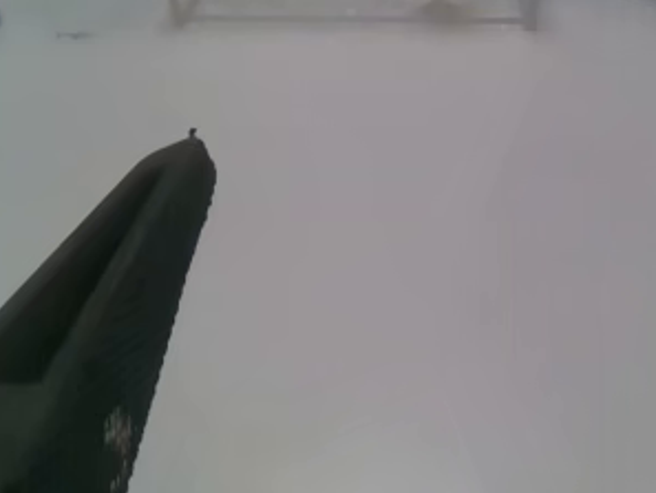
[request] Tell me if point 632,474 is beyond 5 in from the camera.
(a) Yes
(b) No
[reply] a
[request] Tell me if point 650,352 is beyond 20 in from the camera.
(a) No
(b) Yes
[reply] a
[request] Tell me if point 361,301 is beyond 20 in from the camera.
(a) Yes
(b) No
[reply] b
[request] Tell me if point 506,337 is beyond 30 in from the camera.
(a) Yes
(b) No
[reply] b
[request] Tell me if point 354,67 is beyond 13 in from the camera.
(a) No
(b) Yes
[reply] b
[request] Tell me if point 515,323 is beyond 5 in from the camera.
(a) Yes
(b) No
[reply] a
